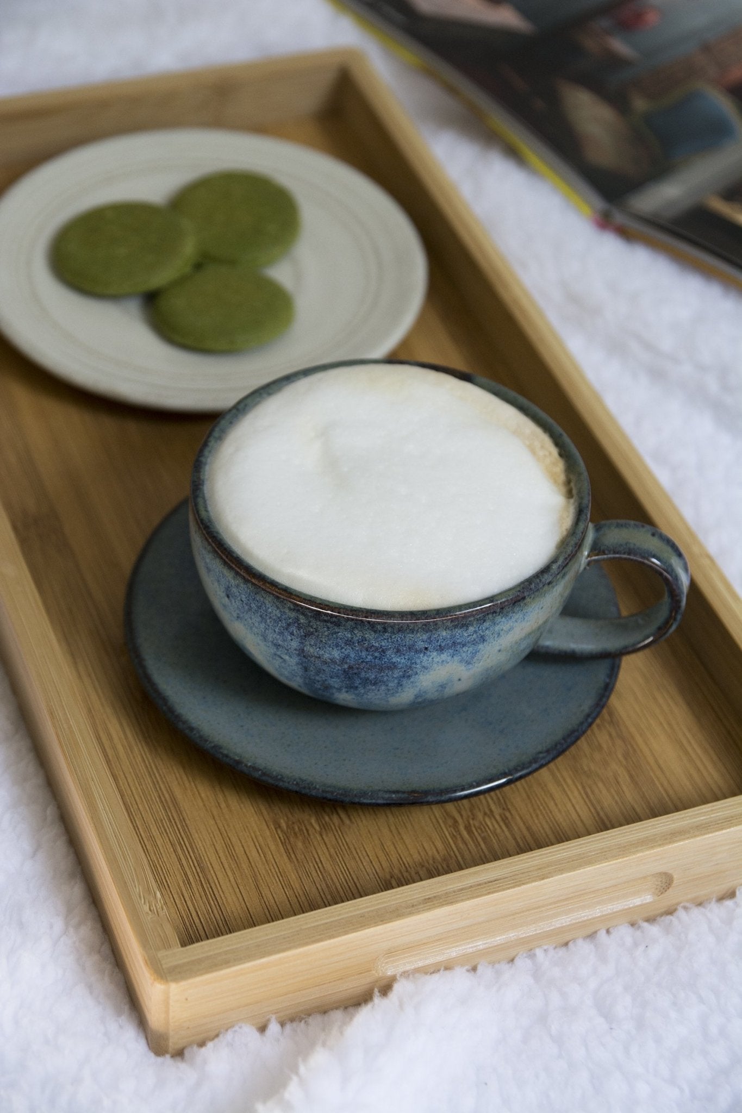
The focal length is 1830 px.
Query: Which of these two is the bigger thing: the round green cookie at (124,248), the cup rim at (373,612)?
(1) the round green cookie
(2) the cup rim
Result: 2
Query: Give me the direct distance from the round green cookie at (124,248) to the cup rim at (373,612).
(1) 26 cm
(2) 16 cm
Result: 1
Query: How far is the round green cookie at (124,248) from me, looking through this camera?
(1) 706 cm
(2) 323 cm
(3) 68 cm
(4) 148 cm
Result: 3
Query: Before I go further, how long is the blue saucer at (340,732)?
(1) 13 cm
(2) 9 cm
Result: 1
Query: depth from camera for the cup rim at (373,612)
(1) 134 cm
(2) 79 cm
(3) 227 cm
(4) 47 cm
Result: 4
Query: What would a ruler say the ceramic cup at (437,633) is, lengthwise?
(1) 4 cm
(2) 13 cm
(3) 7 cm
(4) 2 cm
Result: 2
